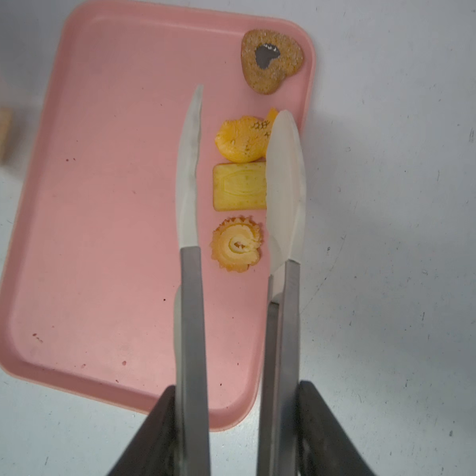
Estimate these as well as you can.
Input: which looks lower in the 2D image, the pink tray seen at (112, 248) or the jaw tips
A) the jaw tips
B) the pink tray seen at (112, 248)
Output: A)
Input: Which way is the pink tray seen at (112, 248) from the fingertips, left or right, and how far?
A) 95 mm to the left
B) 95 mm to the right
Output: A)
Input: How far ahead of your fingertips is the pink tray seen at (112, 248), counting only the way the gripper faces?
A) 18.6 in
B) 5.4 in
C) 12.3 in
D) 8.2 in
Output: B)
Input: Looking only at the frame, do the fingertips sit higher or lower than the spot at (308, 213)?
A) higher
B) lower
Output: B)
